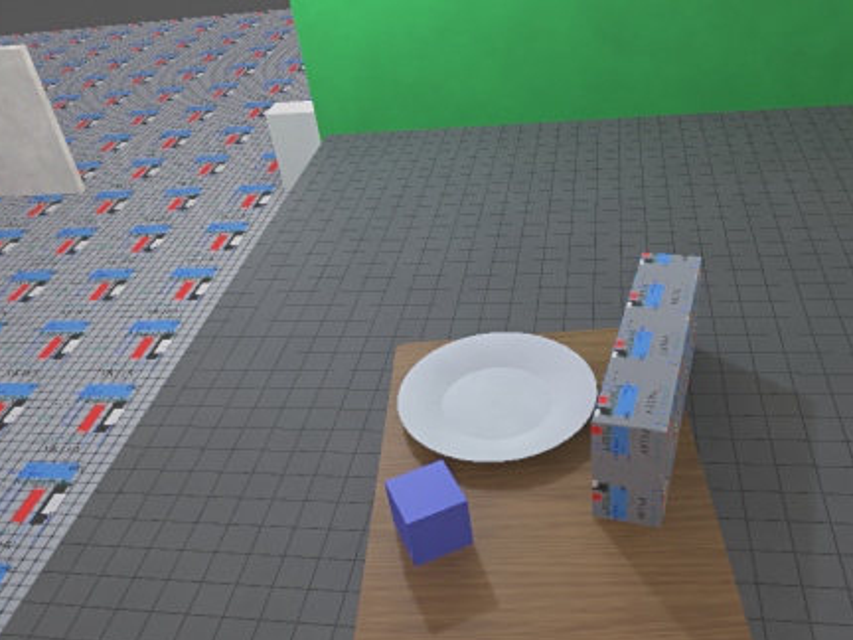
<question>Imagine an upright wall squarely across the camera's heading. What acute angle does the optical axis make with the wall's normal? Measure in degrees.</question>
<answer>34°</answer>
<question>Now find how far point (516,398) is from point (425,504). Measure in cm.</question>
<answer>17.3 cm</answer>
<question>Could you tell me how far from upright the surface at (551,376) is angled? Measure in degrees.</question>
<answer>69°</answer>
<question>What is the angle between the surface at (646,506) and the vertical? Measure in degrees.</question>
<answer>0°</answer>
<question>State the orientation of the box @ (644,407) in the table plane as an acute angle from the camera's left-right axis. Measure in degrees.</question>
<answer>70°</answer>
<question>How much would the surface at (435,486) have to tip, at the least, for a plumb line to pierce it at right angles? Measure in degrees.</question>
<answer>0°</answer>
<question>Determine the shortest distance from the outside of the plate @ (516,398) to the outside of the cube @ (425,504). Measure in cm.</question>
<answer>3.1 cm</answer>
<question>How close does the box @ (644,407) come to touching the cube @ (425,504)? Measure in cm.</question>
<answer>8.8 cm</answer>
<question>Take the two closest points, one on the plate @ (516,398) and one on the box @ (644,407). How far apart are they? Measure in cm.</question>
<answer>1.8 cm</answer>
